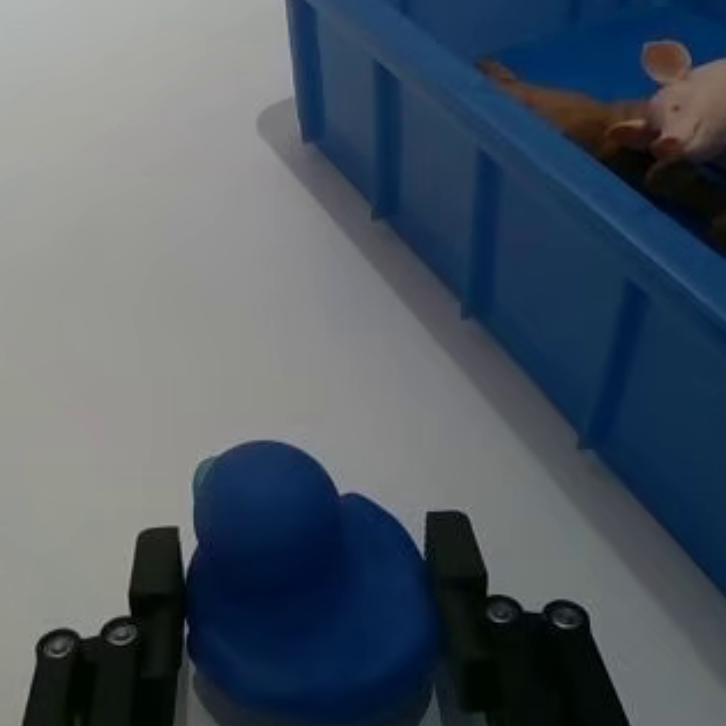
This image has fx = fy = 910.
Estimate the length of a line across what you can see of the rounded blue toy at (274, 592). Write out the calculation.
True size ≈ 4.3 cm
Endpoints: (187, 592), (432, 592)
Size in pixels = 432 − 187 = 245 px
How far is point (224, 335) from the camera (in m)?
0.24
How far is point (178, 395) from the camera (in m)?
0.23
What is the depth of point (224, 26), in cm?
35.4
